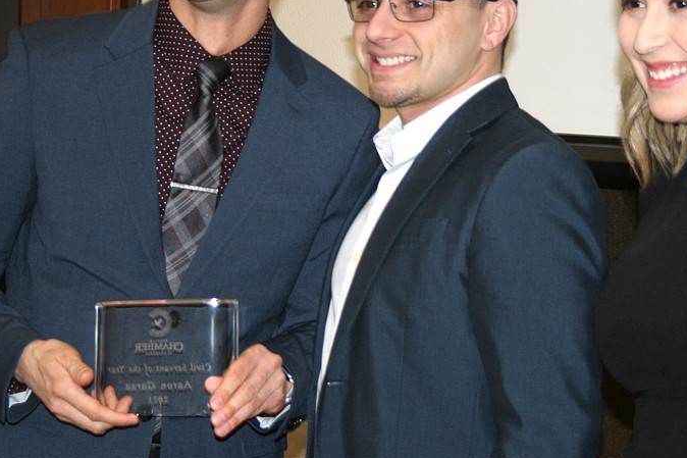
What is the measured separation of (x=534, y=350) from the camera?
1.54 meters

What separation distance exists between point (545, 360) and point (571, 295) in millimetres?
97

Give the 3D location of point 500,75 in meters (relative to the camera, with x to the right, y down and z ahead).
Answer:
(0.26, -0.26, 1.88)

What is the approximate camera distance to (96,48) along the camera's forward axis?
195cm

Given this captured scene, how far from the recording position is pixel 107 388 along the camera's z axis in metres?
1.70

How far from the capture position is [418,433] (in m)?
1.61

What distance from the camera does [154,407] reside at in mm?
1710

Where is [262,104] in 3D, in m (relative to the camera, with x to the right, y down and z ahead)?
(-0.14, -0.22, 1.98)

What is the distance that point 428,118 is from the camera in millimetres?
1874

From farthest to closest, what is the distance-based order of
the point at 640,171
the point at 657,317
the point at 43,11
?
the point at 43,11
the point at 640,171
the point at 657,317

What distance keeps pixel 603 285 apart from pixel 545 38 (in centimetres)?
145

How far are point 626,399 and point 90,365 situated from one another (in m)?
1.82

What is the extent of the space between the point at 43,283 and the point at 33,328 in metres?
0.09

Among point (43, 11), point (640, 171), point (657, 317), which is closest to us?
point (657, 317)

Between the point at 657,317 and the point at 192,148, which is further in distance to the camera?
the point at 192,148

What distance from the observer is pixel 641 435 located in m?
1.55

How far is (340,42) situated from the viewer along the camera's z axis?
3533mm

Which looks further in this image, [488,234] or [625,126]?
[625,126]

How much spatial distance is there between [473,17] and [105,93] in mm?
630

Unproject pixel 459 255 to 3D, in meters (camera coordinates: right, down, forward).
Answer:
(0.16, 0.04, 1.60)

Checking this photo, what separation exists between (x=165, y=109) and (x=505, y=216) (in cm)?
68

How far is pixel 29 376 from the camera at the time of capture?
1730 millimetres

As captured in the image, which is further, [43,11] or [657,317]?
[43,11]
